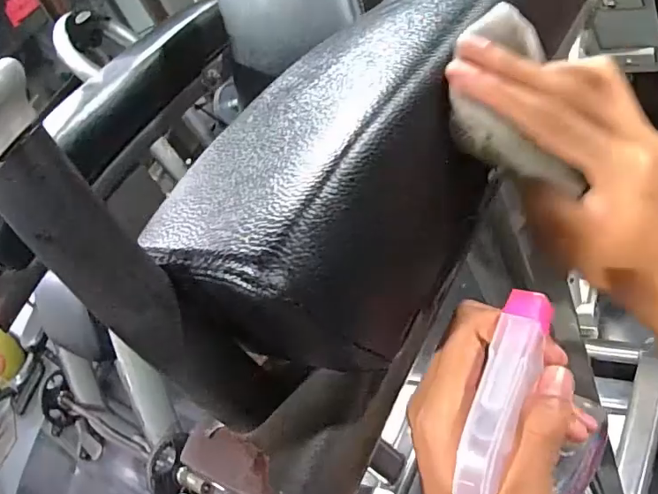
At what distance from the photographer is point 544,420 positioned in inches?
7.03

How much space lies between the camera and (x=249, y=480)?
211 millimetres

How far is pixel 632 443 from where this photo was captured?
1095 mm

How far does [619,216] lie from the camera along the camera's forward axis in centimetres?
20.8

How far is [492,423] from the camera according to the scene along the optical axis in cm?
18.5

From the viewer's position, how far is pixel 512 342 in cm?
19.2

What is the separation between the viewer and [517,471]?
0.18 meters
